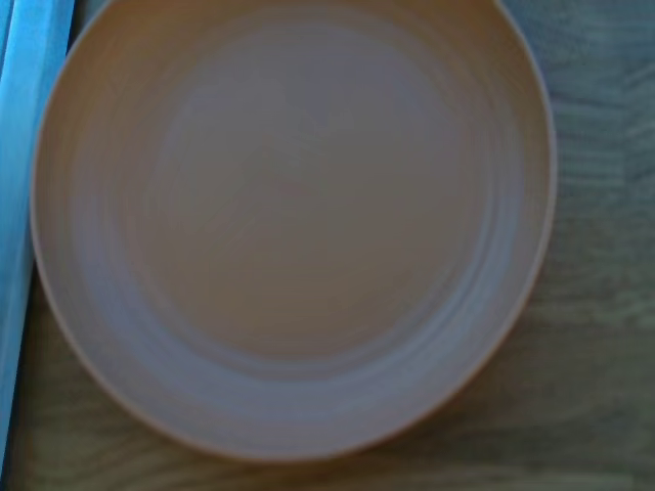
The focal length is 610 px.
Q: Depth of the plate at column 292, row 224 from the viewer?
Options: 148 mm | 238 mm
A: 238 mm
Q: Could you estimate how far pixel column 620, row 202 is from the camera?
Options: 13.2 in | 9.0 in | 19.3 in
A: 9.0 in
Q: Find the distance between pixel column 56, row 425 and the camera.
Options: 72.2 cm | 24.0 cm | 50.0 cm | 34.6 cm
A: 24.0 cm
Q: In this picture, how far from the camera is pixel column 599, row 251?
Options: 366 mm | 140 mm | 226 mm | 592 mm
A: 226 mm
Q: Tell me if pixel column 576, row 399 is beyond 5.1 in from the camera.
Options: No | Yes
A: Yes
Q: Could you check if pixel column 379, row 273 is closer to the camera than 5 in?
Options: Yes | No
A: No
